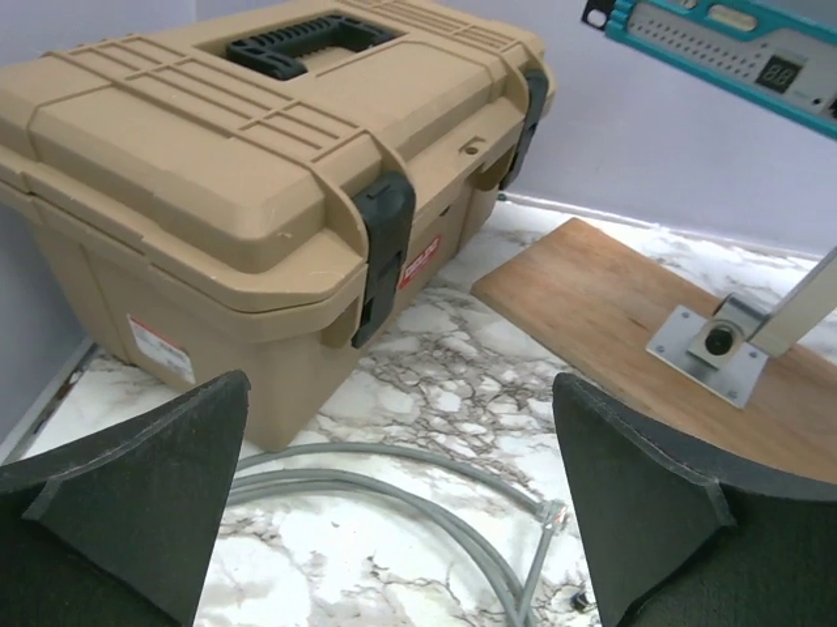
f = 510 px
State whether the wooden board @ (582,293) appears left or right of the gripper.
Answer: right
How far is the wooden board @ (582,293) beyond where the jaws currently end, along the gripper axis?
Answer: about 29.5 centimeters
